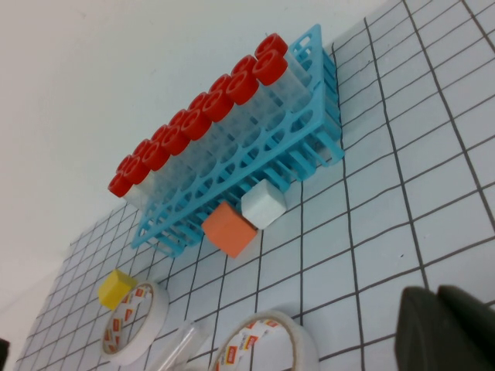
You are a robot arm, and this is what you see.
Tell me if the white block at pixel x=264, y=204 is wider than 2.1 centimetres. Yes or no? yes
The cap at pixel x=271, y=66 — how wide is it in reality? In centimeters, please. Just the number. 2.8
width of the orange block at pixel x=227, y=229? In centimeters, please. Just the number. 4.5
